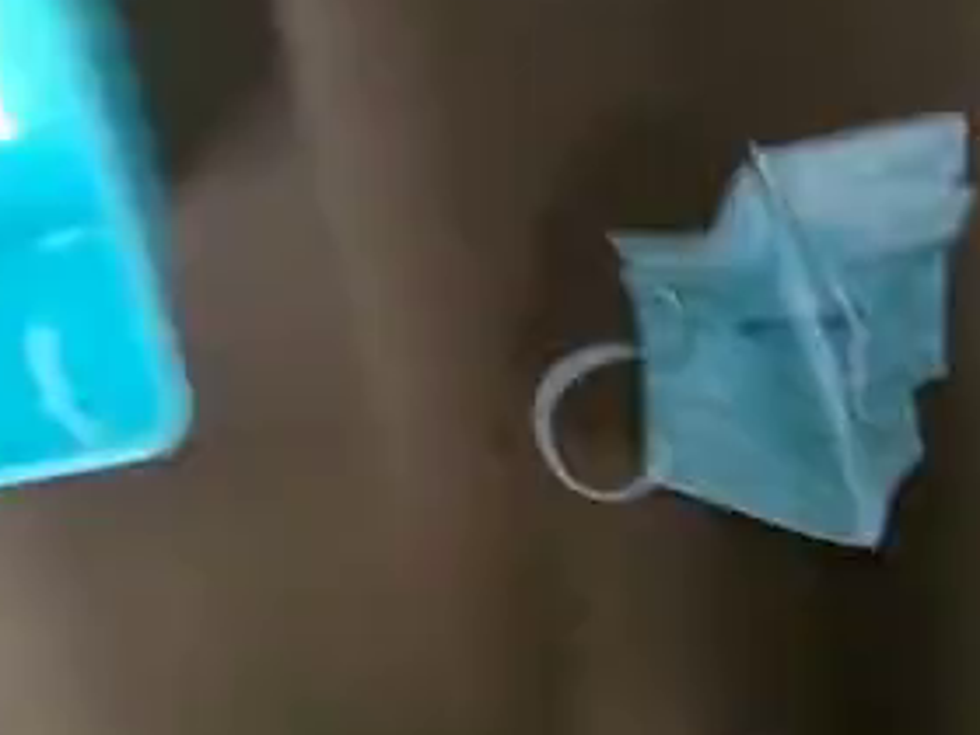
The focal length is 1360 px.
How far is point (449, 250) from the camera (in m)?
0.40
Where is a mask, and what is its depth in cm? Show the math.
Position in the image: (789, 344)
Edges: (719, 506), (782, 148)
Size in the image = √((782 - 719)² + (506 - 148)²) = 364 px
Physical size ≈ 11.2 cm
Distance = focal length · physical size / size in the image = 1360 · 11.2 / 364 = 41.8 cm
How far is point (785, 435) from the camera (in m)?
0.41
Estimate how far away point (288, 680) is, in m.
0.48
